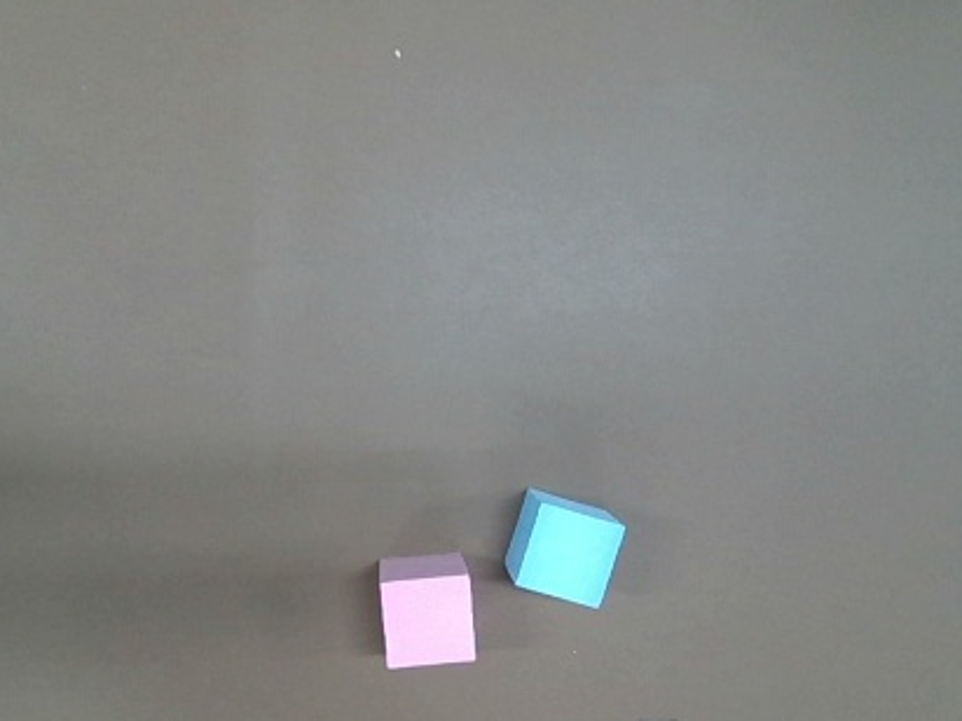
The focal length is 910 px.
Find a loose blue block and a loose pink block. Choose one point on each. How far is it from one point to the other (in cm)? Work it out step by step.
Loose blue block: pixel (565, 544), depth ≈ 61.1 cm
Loose pink block: pixel (427, 609), depth ≈ 60.8 cm
Difference in the image plane ≈ 10.3 cm
Depth difference = 61.1 - 60.8 = 0.3 cm
Total distance = sqrt(difference in the image plane^2 + depth difference^2) = sqrt(10.3^2 + 0.3^2) = 10.3 cm
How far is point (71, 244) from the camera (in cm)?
63.7
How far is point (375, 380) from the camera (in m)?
0.65
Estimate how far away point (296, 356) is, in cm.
64.9
